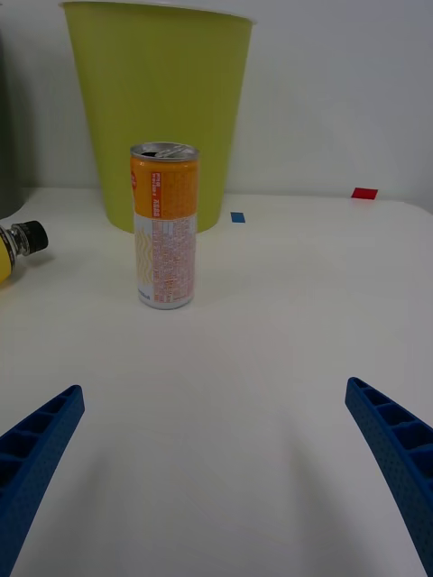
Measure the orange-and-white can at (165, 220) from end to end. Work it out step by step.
Real span ≈ 13.8 cm
Edge pixels: (165, 142), (165, 308)
Span in pixels = 308 - 142 = 166 px
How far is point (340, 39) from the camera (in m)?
0.488
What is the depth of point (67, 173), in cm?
55.8
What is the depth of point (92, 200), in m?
0.530
